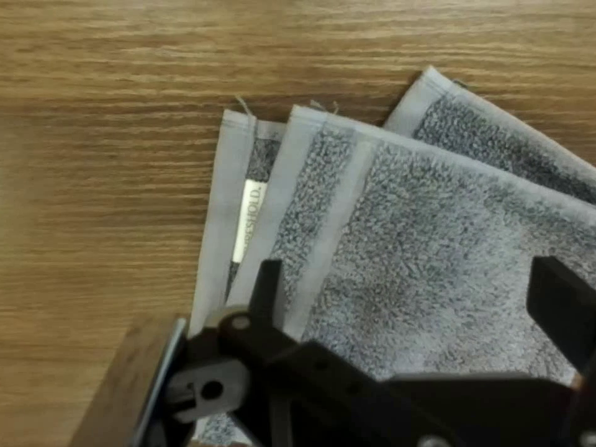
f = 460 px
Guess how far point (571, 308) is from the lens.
Looks like 12.9 centimetres.
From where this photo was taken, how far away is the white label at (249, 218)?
The white label at (249, 218) sits about 24.0 centimetres away.
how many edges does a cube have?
12 edges
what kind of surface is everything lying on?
It's a brown surface with a wood grain.
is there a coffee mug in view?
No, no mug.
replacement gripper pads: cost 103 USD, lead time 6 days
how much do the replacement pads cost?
103 USD
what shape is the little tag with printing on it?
It's a narrow rectangular strip.
